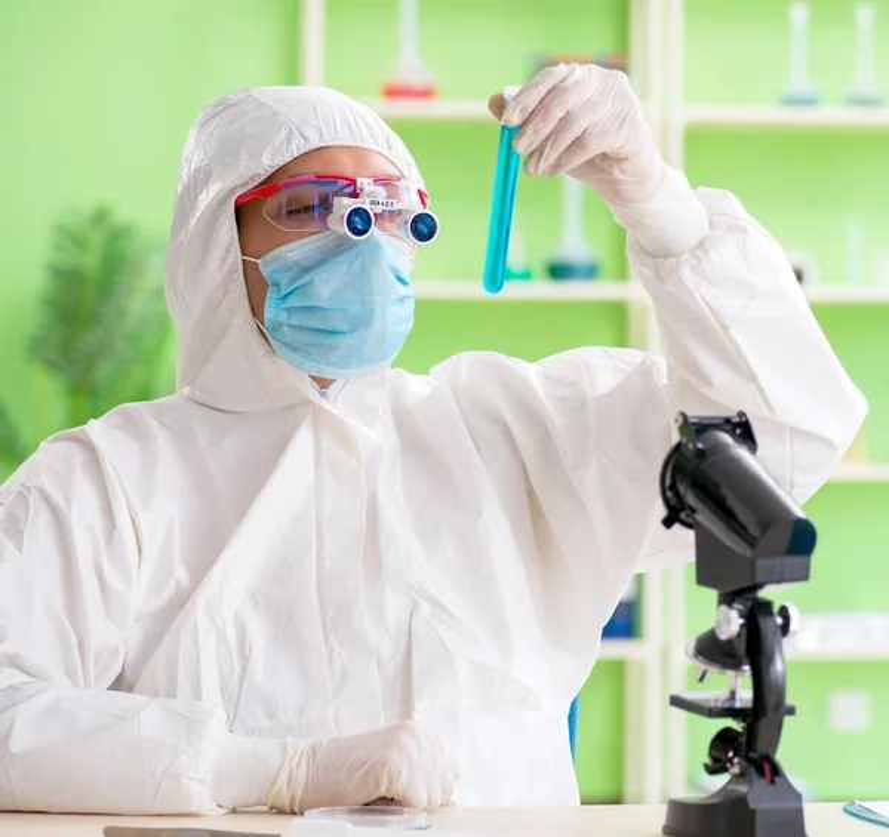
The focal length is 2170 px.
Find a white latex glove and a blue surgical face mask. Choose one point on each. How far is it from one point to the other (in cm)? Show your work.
White latex glove: pixel (605, 151), depth: about 170.1 cm
Blue surgical face mask: pixel (338, 302), depth: about 185.2 cm
Difference in the image plane: about 24.2 cm
Depth difference = 185.2 - 170.1 = 15.1 cm
Straight-line distance = sqrt(difference in the image plane^2 + depth difference^2) = sqrt(24.2^2 + 15.1^2) = 28.5 cm
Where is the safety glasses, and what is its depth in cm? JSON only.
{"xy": [347, 206], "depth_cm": 182.9}
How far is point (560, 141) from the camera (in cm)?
166.2
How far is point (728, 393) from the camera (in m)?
1.760
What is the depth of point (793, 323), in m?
1.763
